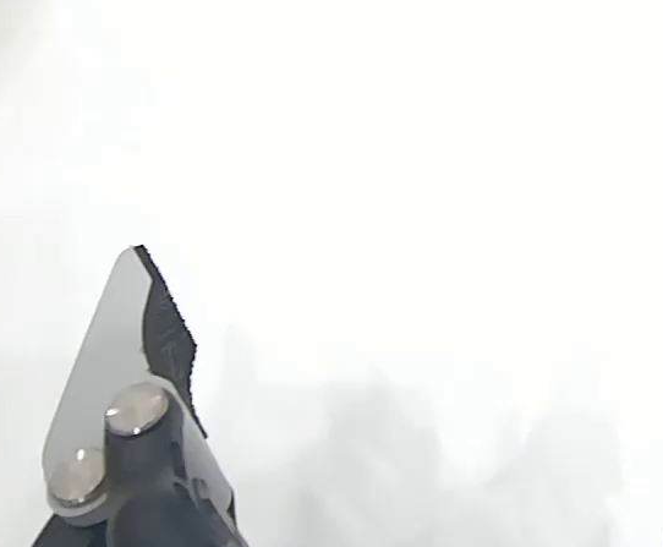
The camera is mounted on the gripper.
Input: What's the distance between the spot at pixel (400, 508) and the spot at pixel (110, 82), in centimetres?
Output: 19.5
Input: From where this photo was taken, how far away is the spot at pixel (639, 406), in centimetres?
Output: 18.5
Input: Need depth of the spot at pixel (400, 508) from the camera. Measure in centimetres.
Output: 18.4
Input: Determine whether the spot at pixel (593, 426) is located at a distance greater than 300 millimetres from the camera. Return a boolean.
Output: False
